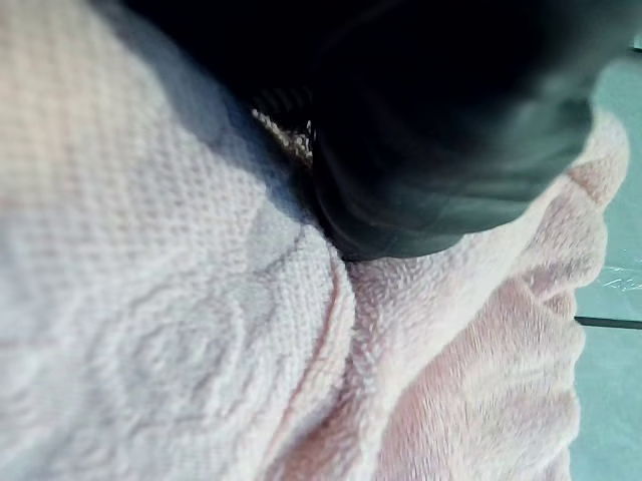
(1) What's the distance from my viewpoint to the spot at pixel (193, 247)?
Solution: Close to 64 mm.
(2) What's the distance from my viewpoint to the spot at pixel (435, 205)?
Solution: Close to 65 mm.
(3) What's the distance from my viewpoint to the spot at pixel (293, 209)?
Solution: Close to 69 mm.
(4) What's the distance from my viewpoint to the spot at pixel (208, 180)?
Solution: Close to 65 mm.
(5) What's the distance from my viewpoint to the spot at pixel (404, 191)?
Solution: Close to 62 mm.
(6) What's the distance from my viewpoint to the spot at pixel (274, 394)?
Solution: Close to 68 mm.
